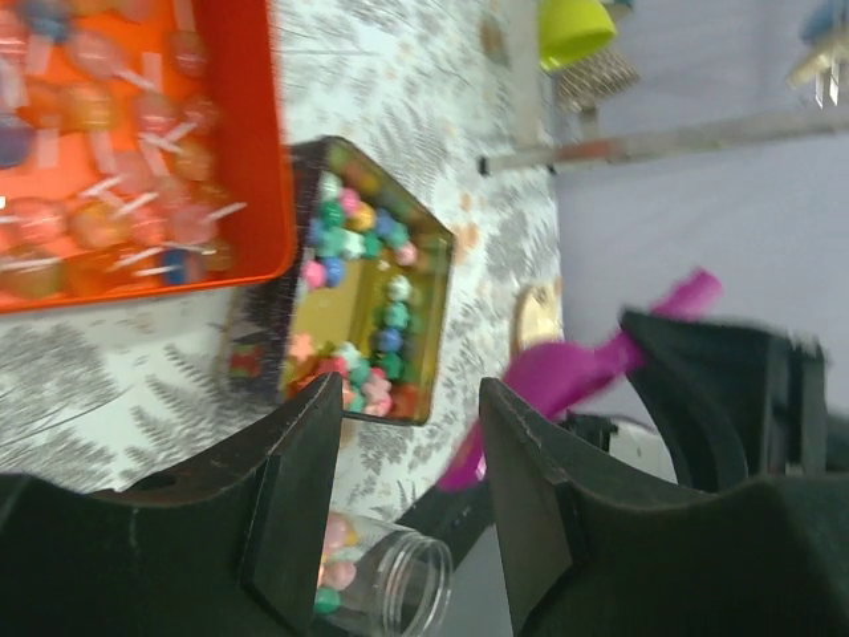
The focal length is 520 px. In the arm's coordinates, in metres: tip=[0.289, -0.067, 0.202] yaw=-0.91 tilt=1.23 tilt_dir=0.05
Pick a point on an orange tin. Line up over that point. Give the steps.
Orange tin: pixel (255, 169)
Where the gripper would land: (82, 358)
Offset right in the image ≈ 0.070 m
Offset up in the image ≈ 0.104 m
Image right, in the arm's axes = (cos(yaw), sin(yaw)) = (cos(-0.91), sin(-0.91)) = (0.614, -0.790)
Image up, in the arm's axes = (-sin(yaw), cos(yaw)) = (0.790, 0.614)
Move = offset right × image right + offset up × image up = 0.070 × (0.614, -0.790) + 0.104 × (0.790, 0.614) = (0.125, 0.009) m
Target = tip + move = (0.289, -0.067) + (0.125, 0.009) = (0.414, -0.058) m
Distance to move = √(0.125² + 0.009²) = 0.125 m
Lined up to begin with (within 0.02 m)? 0.125 ≥ 0.02, so no
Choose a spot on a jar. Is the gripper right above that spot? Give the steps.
Jar: pixel (385, 573)
Where the gripper would land: (82, 358)
Offset right in the image ≈ 0.112 m
Offset up in the image ≈ -0.123 m
Image right, in the arm's axes = (cos(yaw), sin(yaw)) = (cos(-0.91), sin(-0.91)) = (0.614, -0.790)
Image up, in the arm's axes = (-sin(yaw), cos(yaw)) = (0.790, 0.614)
Move = offset right × image right + offset up × image up = 0.112 × (0.614, -0.790) + (-0.123) × (0.790, 0.614) = (-0.028, -0.164) m
Target = tip + move = (0.289, -0.067) + (-0.028, -0.164) = (0.261, -0.231) m
Distance to move = √((-0.028)² + (-0.164)²) = 0.166 m
Lined up (within 0.02 m)? 0.166 ≥ 0.02, so no
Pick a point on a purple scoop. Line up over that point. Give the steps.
Purple scoop: pixel (552, 374)
Where the gripper would land: (82, 358)
Offset right in the image ≈ 0.152 m
Offset up in the image ≈ -0.009 m
Image right, in the arm's axes = (cos(yaw), sin(yaw)) = (cos(-0.91), sin(-0.91)) = (0.614, -0.790)
Image up, in the arm's axes = (-sin(yaw), cos(yaw)) = (0.790, 0.614)
Move = offset right × image right + offset up × image up = 0.152 × (0.614, -0.790) + (-0.009) × (0.790, 0.614) = (0.086, -0.126) m
Target = tip + move = (0.289, -0.067) + (0.086, -0.126) = (0.375, -0.193) m
Distance to move = √(0.086² + (-0.126)²) = 0.153 m
Lined up to begin with (within 0.02 m)? 0.153 ≥ 0.02, so no
